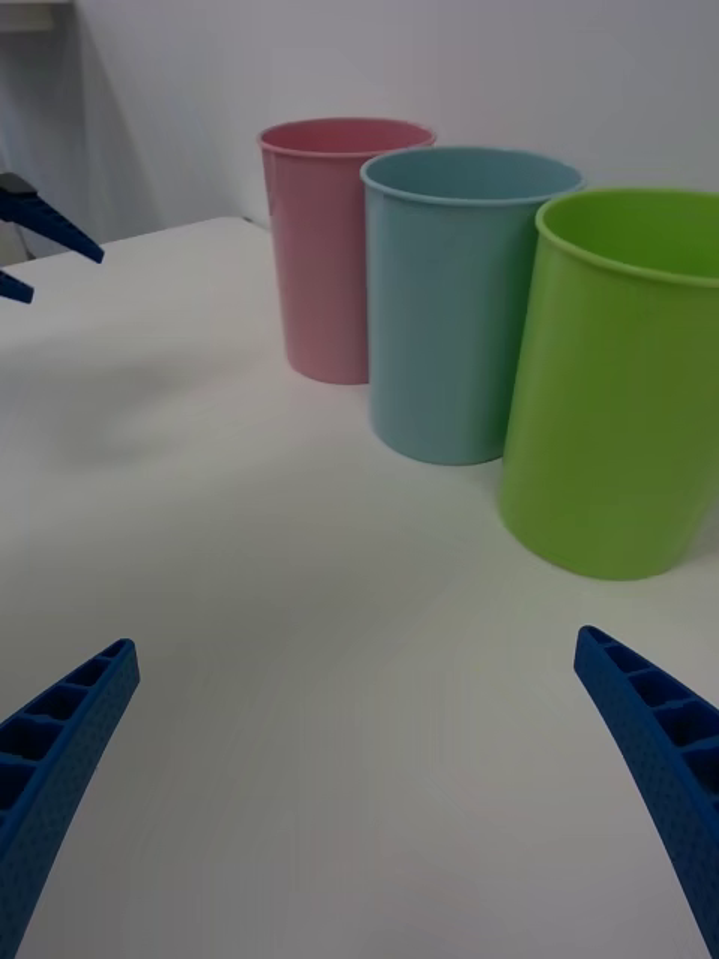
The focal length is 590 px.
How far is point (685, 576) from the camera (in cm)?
42.1
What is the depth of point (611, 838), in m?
0.292
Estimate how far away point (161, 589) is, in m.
0.417
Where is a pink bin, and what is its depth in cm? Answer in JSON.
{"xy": [328, 256], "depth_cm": 52.8}
